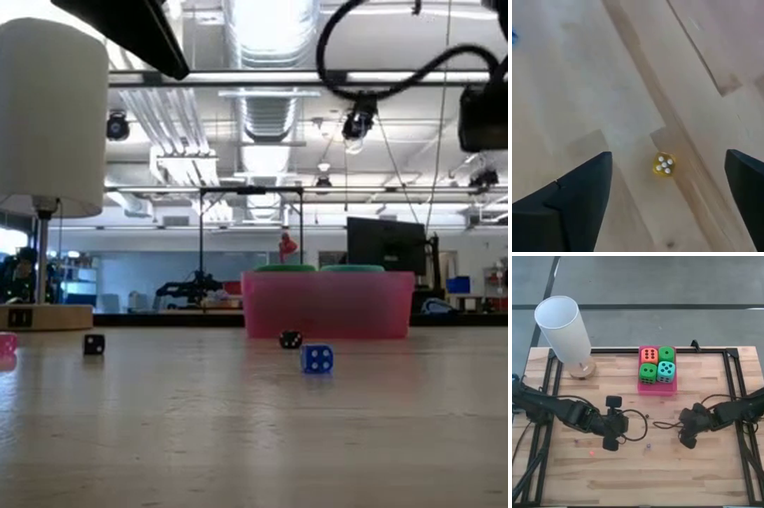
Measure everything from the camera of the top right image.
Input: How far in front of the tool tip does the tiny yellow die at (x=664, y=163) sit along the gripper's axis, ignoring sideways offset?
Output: 3.9 cm along the approach axis.
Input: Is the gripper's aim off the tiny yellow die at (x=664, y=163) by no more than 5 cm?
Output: Yes.
